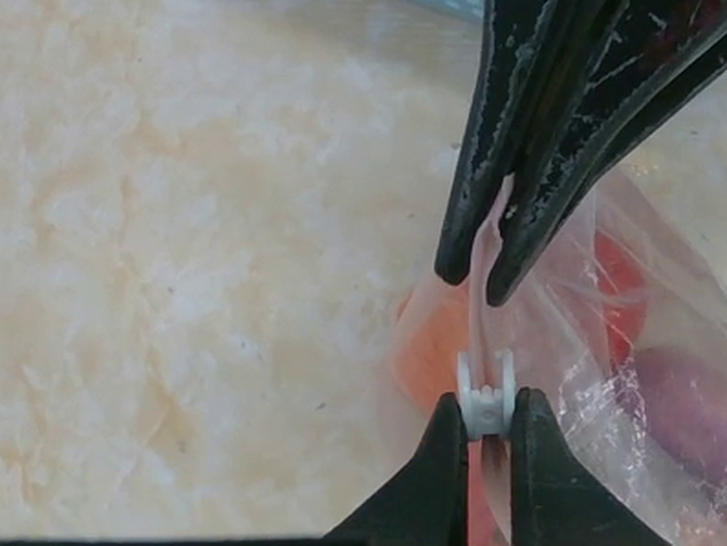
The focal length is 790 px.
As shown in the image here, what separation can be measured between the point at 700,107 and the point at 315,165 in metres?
0.208

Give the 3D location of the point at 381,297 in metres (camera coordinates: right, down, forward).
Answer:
(0.011, 0.013, 0.428)

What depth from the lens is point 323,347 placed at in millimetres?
435

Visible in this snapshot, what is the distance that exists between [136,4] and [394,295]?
238mm

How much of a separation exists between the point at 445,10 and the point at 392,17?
3.3 centimetres

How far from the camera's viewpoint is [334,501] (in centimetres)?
42.2

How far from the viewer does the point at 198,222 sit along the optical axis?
46.9cm

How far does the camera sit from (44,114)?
1.678ft

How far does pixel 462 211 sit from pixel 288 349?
32.6cm

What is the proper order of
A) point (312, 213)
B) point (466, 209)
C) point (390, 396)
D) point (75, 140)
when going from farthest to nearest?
point (75, 140) > point (312, 213) > point (390, 396) > point (466, 209)

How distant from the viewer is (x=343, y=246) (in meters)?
0.439

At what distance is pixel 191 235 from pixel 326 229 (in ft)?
0.264

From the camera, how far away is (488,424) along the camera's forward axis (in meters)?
0.127

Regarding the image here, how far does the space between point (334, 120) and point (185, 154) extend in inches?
3.55

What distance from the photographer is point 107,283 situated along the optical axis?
1.584 ft

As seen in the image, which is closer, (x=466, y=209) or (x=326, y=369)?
(x=466, y=209)

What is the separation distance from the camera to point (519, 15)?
0.103m

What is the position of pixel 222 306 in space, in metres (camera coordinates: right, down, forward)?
(-0.076, 0.019, 0.457)

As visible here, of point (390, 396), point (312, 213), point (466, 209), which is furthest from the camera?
point (312, 213)

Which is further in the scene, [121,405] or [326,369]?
[121,405]

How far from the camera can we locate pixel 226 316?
1.496ft

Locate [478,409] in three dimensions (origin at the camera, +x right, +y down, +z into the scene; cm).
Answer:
(1.9, 2.3, 13.0)

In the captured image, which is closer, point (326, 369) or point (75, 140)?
point (326, 369)
